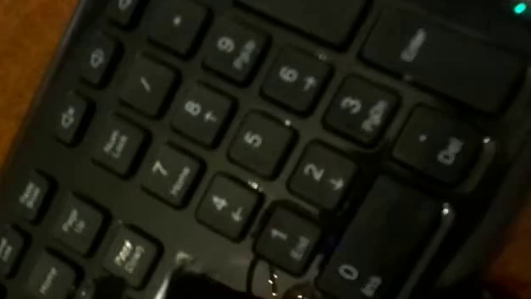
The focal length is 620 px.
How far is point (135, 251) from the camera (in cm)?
18.1
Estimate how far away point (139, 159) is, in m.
0.18
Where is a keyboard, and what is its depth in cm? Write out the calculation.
Location: (303, 107)
Endpoints: (36, 96), (460, 291)
Span in the image = sqrt((460 - 36)**2 + (291 - 96)**2) = 467 px
Actual span ~ 13.4 cm
Distance = focal length * actual span / span in the image = 620 * 13.4 / 467 = 17.8 cm
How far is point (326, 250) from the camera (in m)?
0.16
